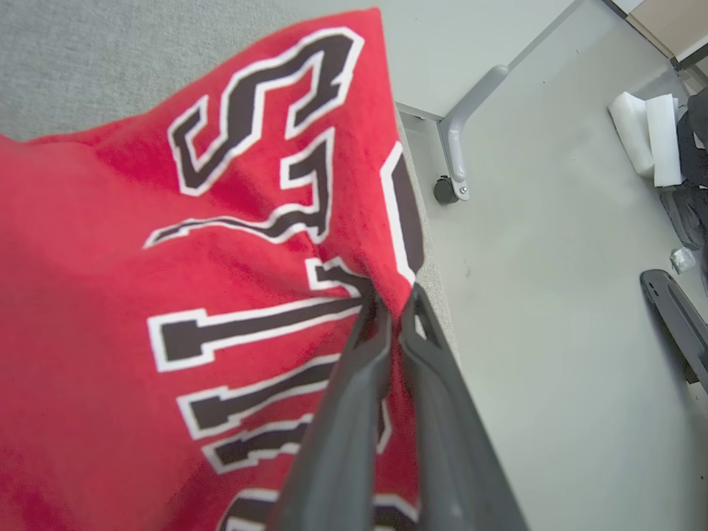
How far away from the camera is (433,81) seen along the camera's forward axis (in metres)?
0.71

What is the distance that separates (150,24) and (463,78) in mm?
661

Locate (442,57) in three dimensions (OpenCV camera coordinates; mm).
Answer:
(161, -382, 650)

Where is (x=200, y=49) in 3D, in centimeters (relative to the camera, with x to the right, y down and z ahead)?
(-8.5, -12.1, 20.5)

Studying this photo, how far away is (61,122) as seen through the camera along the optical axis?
0.508 ft

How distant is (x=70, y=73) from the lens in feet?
0.54

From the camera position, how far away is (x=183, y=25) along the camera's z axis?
0.676 feet

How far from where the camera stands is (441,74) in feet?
2.27

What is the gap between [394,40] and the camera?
0.59m

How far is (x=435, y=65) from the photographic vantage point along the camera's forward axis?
667mm

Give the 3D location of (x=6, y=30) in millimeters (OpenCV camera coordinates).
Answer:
(-150, -101, 157)

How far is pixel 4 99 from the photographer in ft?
0.48

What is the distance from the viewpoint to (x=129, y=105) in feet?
0.56

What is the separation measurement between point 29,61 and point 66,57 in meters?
0.01

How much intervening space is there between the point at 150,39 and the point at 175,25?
0.02m
